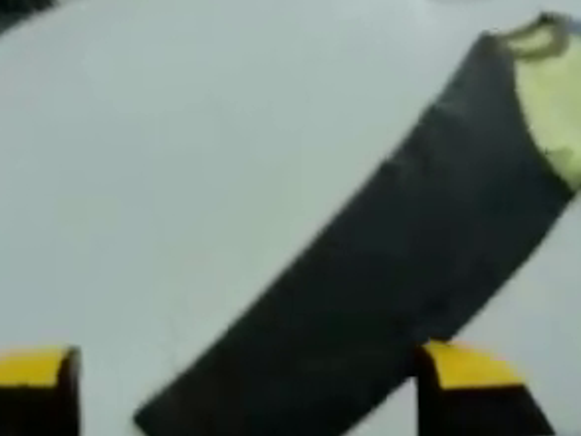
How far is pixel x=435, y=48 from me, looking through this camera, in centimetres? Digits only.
40.7
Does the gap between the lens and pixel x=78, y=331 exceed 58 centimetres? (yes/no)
No.
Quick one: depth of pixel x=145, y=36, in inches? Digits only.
21.0
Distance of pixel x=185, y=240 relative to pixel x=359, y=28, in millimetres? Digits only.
326
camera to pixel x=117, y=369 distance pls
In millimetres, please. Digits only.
234
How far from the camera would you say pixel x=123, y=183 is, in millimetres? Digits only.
339
